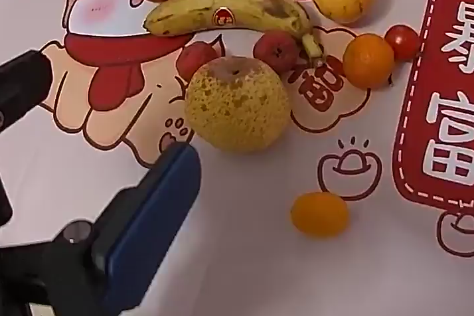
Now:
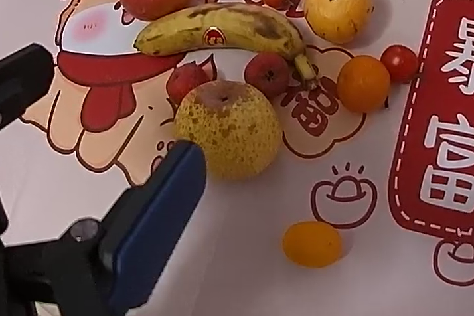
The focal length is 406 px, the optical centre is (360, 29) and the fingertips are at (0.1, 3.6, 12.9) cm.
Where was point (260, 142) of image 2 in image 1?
[271, 113]
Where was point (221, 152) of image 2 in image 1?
[233, 122]
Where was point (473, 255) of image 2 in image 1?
out of view
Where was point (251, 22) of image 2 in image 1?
[260, 1]
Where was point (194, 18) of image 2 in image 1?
out of view
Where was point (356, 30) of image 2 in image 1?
[362, 10]
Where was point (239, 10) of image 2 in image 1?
out of view
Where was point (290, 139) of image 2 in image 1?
[297, 115]
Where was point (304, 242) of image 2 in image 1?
[312, 213]
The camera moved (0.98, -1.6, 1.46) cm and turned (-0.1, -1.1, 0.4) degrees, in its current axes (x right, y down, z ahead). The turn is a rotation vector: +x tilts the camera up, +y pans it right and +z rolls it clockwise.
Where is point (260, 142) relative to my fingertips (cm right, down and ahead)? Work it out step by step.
Same point in image 1: (271, 113)
Lens distortion: too large to triangulate
Depth ≈ 23.9 cm
Right of the camera ≈ -6.2 cm
Down from the camera ≈ 7.0 cm
From the fingertips = (right, down, depth) - fingertips = (-6.2, 7.0, 23.9) - (0.1, 3.6, 12.9) = (-6.3, 3.4, 11.0) cm
Would the fingertips close on that exact spot? no
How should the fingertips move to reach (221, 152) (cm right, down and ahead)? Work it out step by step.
Same point in image 1: (233, 122)
Lens distortion: too large to triangulate
Depth ≈ 22.7 cm
Right of the camera ≈ -8.4 cm
Down from the camera ≈ 7.4 cm
From the fingertips = (right, down, depth) - fingertips = (-8.4, 7.4, 22.7) - (0.1, 3.6, 12.9) = (-8.5, 3.8, 9.8) cm
Would the fingertips close on that exact spot? no
